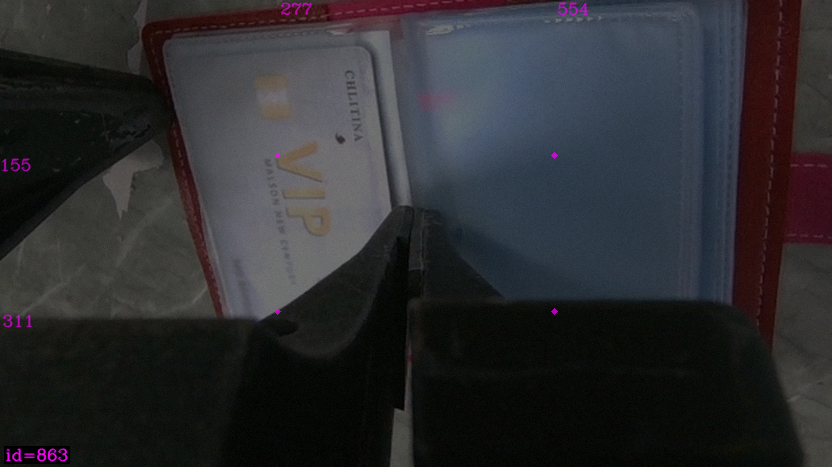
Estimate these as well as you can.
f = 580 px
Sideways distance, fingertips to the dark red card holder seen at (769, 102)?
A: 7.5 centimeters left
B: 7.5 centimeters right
B
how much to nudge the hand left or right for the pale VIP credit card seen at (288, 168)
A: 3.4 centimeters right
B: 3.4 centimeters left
B
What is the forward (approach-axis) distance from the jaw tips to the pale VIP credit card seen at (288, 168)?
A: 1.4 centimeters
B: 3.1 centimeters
A
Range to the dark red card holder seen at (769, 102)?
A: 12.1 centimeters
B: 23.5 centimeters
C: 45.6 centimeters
A
